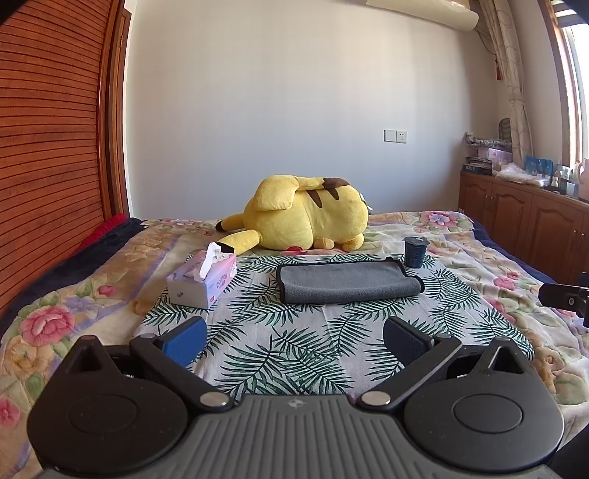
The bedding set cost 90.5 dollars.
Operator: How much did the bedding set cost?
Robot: The bedding set cost 90.5 dollars.
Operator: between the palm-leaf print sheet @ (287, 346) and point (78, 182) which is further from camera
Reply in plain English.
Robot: From the camera's viewpoint, the farther of the palm-leaf print sheet @ (287, 346) and point (78, 182) is point (78, 182).
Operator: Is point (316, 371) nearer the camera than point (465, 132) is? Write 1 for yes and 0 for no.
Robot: 1
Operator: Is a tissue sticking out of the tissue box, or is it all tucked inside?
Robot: A tissue is sticking out of the top of the box.
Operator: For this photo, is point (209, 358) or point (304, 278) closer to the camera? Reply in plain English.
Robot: Point (209, 358) and point (304, 278) differ in depth, and the closer of them is point (209, 358).
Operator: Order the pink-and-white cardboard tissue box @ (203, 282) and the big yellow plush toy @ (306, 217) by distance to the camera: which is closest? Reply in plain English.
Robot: The pink-and-white cardboard tissue box @ (203, 282) and the big yellow plush toy @ (306, 217) differ in depth, and the closer of them is the pink-and-white cardboard tissue box.
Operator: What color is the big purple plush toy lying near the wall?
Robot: Yellow
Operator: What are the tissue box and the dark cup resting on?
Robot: A bed with patterned bedding
